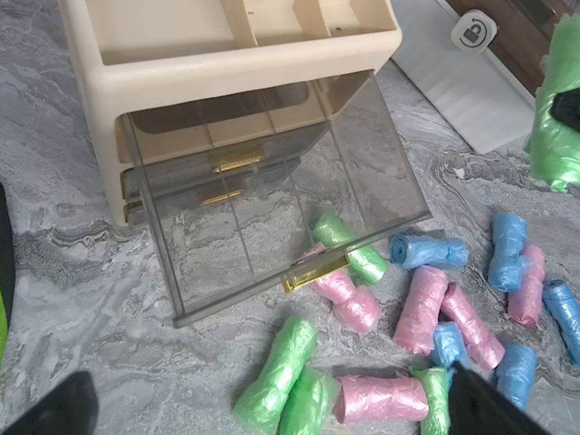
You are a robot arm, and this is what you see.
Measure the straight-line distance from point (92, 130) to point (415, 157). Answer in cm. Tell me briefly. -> The vector from point (92, 130) to point (415, 157) has a length of 47.5 cm.
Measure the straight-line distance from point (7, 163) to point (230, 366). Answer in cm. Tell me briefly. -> The vector from point (7, 163) to point (230, 366) has a length of 30.4 cm.
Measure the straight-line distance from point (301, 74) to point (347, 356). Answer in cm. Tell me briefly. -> The vector from point (301, 74) to point (347, 356) has a length of 32.8 cm.
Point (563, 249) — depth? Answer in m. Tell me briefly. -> The distance from the camera to point (563, 249) is 0.636 m.
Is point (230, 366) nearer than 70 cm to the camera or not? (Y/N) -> Y
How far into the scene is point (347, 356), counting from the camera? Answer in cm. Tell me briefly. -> From the lens, point (347, 356) is about 45.0 cm away.
